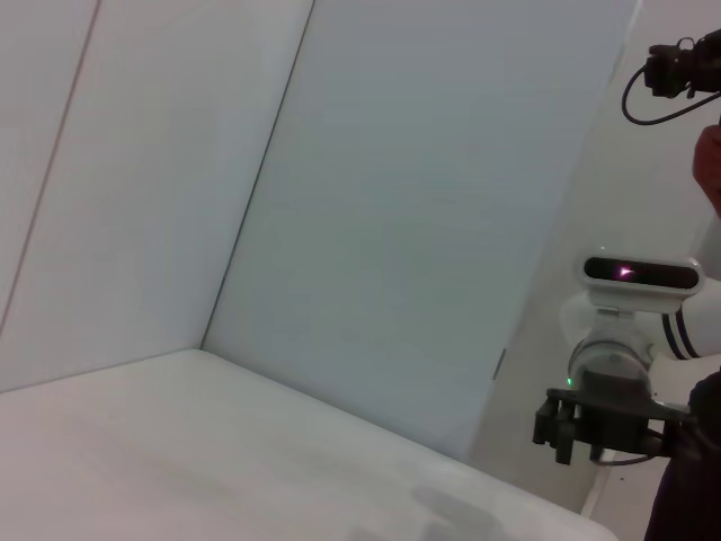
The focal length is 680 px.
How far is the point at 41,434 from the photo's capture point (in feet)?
1.89

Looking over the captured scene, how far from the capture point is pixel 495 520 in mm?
732

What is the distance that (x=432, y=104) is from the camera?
907 mm

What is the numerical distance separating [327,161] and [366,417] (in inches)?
13.84

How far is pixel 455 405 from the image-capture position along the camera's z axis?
891 mm

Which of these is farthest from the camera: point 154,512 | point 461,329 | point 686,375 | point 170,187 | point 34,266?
point 686,375

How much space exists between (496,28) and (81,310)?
1.991ft

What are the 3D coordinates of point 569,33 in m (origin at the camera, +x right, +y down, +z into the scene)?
(0.270, -0.301, 0.865)

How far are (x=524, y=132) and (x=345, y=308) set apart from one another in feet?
1.07

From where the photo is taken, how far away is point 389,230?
91.8 centimetres

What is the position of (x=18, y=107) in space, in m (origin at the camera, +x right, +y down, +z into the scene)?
(-0.256, -0.127, 0.531)

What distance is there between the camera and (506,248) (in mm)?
879

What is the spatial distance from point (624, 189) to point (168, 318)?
4.734 feet

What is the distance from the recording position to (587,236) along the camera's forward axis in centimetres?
190.4

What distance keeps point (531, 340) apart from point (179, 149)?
4.037ft

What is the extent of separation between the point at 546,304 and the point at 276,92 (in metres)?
1.06

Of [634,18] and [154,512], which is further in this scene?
[634,18]

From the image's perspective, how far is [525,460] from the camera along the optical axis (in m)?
1.78

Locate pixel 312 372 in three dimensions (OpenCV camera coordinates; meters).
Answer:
(-0.055, 0.136, 0.941)

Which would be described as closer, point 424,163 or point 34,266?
point 34,266

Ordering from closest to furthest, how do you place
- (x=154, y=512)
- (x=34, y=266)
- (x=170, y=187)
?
(x=154, y=512) < (x=34, y=266) < (x=170, y=187)

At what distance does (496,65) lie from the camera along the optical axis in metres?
0.89

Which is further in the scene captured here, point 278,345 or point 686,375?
point 686,375
